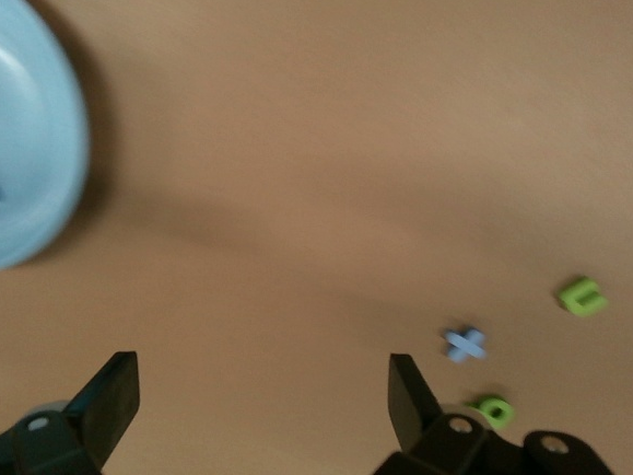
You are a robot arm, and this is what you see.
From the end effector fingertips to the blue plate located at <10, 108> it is 24 centimeters.
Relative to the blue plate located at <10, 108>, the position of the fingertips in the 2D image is lower.
